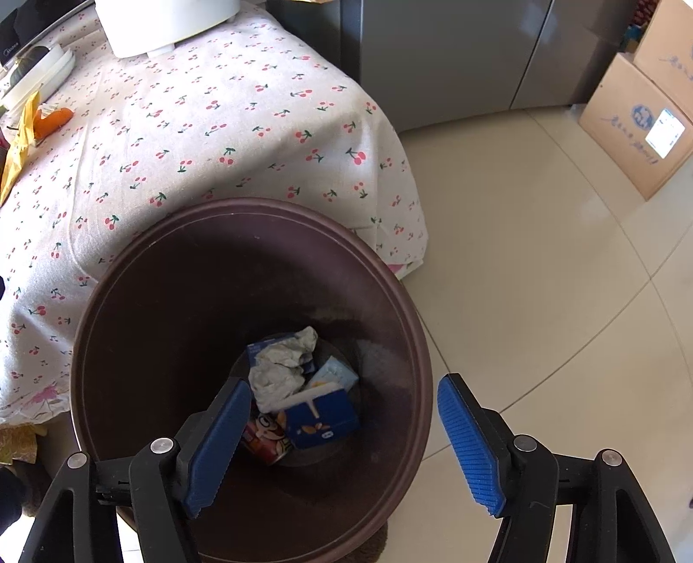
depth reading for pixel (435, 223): 535 millimetres.
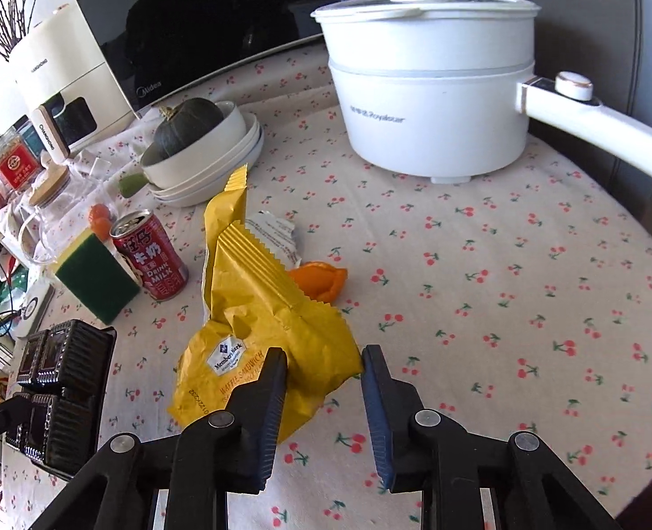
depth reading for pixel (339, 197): 331 millimetres.
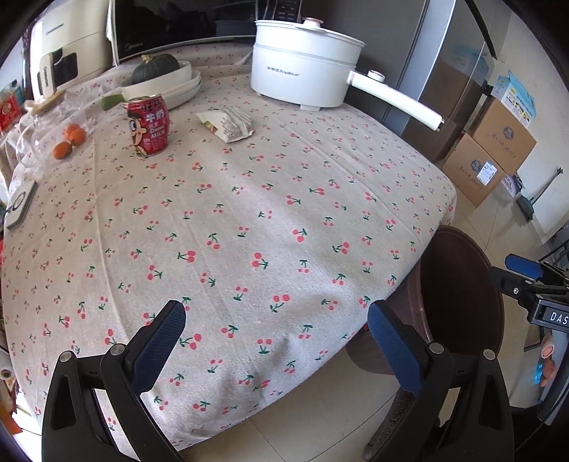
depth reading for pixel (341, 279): 178 millimetres.
